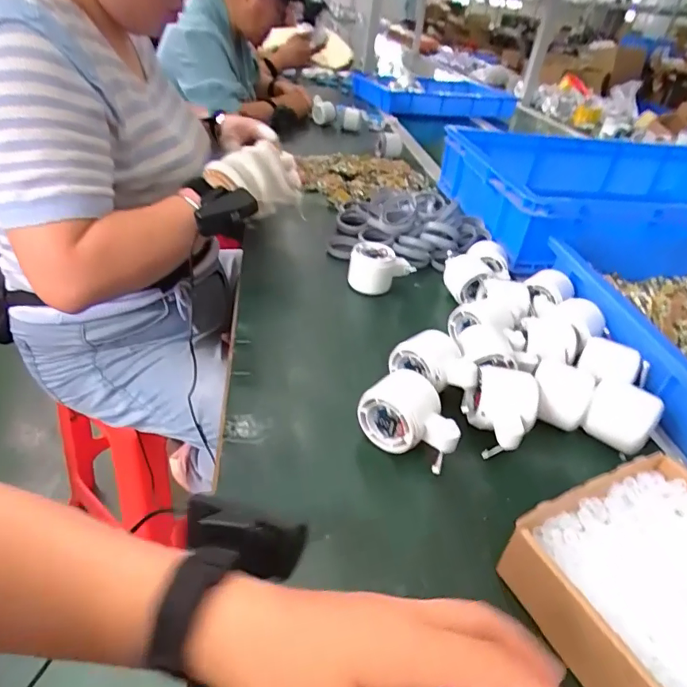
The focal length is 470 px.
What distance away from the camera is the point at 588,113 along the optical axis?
191.3 cm

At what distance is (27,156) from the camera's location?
46.5 centimetres

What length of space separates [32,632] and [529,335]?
1.586 feet

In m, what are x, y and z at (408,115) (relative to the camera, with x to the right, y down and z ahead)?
(0.216, -0.763, 1.580)

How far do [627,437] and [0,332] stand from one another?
0.85 m

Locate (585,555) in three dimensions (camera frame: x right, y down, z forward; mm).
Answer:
(163, 143, 319)

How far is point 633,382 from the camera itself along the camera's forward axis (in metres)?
0.46

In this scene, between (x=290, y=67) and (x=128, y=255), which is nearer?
(x=128, y=255)

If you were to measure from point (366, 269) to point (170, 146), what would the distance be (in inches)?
11.92

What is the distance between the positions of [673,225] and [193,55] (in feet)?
3.02

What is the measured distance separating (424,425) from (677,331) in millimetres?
388

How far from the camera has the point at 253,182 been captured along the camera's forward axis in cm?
59.5

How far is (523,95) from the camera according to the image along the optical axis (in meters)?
2.07

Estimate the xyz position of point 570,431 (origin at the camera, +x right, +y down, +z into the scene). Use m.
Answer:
(0.221, 0.086, 0.460)

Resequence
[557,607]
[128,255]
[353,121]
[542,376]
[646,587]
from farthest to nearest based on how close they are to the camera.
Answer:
[353,121], [128,255], [542,376], [646,587], [557,607]

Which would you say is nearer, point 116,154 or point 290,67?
point 116,154

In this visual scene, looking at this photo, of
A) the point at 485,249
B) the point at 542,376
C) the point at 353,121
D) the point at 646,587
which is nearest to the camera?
the point at 646,587

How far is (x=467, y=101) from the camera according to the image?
1.69 meters

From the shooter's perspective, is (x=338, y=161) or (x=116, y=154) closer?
(x=116, y=154)

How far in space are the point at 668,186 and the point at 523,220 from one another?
2.178 ft

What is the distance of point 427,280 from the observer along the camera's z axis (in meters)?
0.70

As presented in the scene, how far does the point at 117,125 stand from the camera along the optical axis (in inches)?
20.60

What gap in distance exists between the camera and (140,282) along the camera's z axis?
0.54 meters
